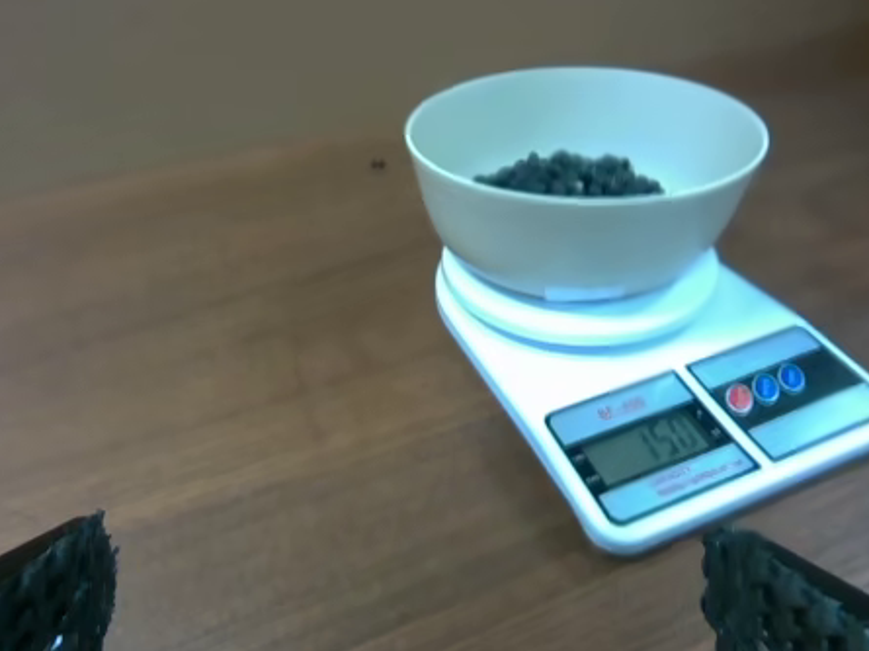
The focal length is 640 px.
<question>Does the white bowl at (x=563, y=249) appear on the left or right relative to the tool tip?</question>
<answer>Right.</answer>
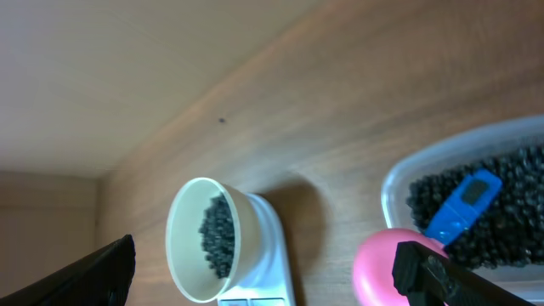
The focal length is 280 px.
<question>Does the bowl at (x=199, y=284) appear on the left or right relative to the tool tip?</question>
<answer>Left.</answer>
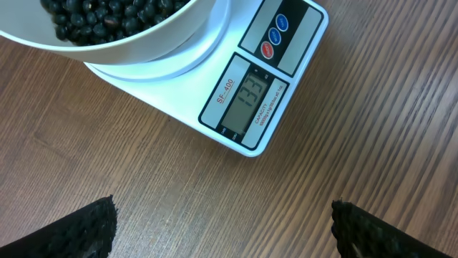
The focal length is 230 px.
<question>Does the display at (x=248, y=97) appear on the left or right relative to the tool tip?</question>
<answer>Right.</answer>
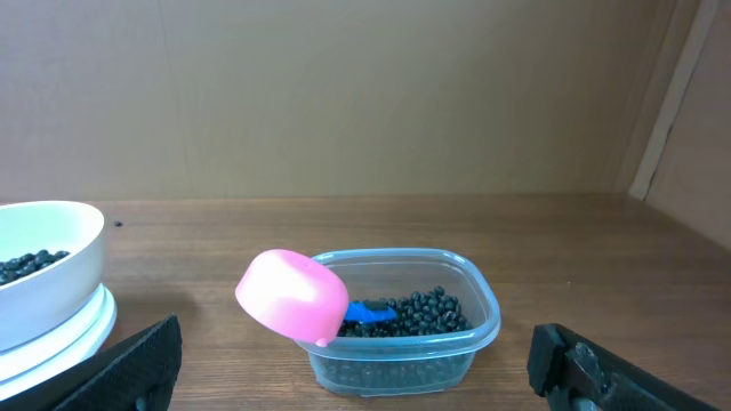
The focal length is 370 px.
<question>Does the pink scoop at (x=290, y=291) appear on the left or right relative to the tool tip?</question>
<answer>Left.</answer>
